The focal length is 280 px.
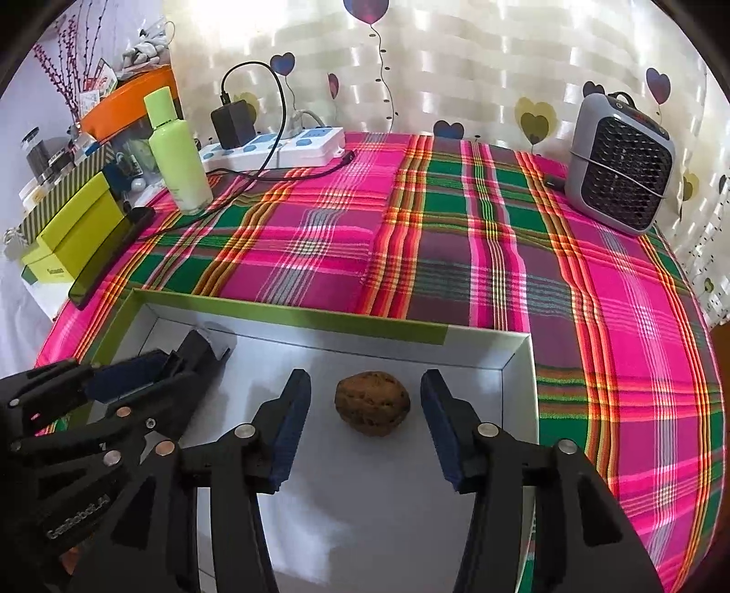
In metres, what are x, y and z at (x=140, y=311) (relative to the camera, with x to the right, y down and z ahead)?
(-0.159, 0.004, 0.155)

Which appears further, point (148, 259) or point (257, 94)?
point (257, 94)

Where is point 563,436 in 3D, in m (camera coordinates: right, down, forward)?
(0.102, 0.066, 0.104)

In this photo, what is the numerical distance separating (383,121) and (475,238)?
288mm

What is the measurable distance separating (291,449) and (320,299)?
103 mm

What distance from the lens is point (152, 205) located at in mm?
317

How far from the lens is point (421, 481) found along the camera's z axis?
0.10m

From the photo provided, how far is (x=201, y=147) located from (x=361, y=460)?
22.75 inches

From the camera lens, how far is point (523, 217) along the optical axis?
0.21 meters

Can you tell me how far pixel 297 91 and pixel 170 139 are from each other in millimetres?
274

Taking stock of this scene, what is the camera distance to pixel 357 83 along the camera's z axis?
316mm

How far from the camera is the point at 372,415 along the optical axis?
0.10 metres

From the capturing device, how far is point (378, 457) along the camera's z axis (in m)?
0.11

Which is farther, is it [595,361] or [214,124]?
[214,124]

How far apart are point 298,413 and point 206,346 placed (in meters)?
0.07

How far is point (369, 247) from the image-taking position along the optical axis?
0.638 ft

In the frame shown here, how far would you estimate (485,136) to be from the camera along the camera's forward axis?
1.092ft

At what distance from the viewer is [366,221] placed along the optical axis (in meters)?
0.21

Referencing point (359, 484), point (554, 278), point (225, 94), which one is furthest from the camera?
point (225, 94)

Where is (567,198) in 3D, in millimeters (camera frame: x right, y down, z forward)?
(212, -112, 219)

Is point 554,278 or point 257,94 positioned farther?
point 257,94

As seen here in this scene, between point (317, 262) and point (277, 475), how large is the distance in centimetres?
14.8

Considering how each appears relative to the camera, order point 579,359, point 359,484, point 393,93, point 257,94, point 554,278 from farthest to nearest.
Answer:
point 257,94, point 393,93, point 554,278, point 579,359, point 359,484
